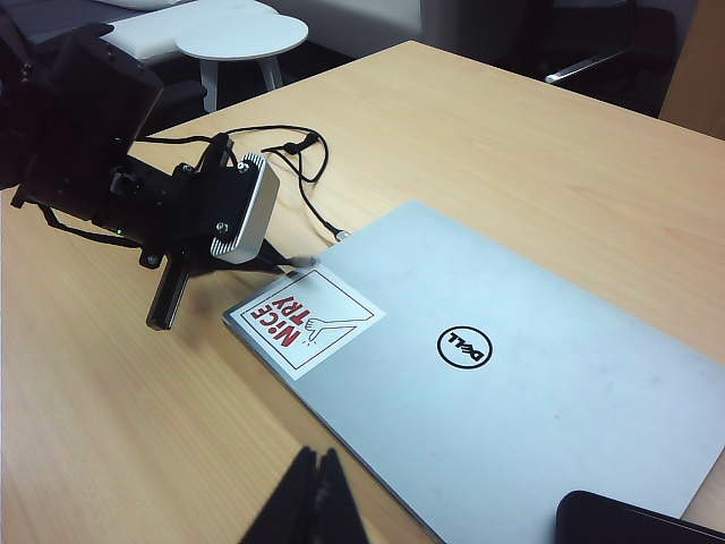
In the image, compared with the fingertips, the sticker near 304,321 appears higher.
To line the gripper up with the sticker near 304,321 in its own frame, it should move 4.8 cm left and 16.5 cm down.
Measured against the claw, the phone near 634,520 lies right.
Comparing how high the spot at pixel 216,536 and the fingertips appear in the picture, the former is lower.
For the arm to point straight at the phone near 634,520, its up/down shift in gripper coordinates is 17.5 cm down.
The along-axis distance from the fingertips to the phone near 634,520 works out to 10.6 cm.
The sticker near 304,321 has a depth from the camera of 40.6 cm.
